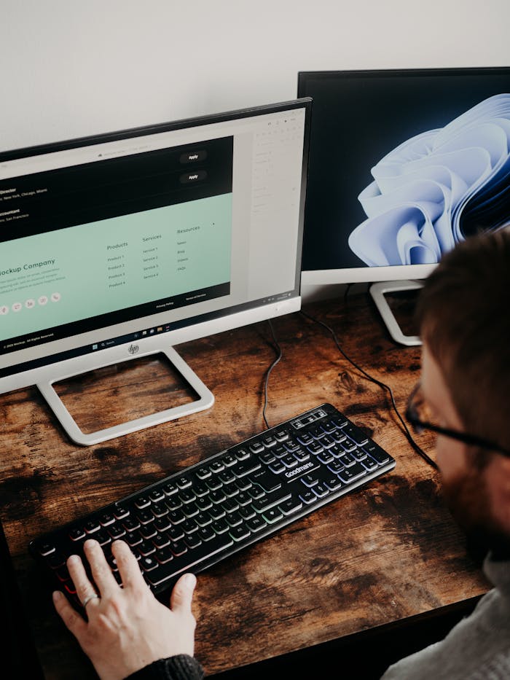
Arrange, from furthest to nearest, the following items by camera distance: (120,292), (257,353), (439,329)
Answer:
(257,353), (120,292), (439,329)

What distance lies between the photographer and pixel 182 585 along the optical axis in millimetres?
950

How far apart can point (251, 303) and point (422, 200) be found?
0.38 meters

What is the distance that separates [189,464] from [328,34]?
0.87 metres

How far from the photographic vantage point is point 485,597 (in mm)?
886

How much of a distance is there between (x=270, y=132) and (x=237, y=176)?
9 cm

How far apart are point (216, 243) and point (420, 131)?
44 cm

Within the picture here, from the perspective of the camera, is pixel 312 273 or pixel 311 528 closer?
pixel 311 528

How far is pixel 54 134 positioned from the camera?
131 cm

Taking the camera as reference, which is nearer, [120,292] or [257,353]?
[120,292]

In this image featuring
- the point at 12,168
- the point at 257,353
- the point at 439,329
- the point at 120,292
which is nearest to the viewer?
the point at 439,329

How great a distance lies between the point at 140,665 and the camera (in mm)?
855

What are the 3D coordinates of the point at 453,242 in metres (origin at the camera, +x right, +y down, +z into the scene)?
(0.39, -0.19, 1.44)

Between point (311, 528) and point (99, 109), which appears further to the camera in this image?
point (99, 109)

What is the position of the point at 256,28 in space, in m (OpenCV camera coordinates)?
(0.00, -0.58, 1.36)

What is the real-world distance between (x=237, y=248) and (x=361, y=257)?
0.29 metres

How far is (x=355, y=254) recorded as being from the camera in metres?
1.43

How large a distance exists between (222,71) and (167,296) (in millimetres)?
453

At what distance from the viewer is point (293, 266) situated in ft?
4.45

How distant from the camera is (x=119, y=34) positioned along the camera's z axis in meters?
1.27

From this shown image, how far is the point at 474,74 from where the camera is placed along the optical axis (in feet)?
4.27

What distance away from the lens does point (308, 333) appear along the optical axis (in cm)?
151

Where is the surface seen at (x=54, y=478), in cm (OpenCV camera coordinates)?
(-31, 22, 114)
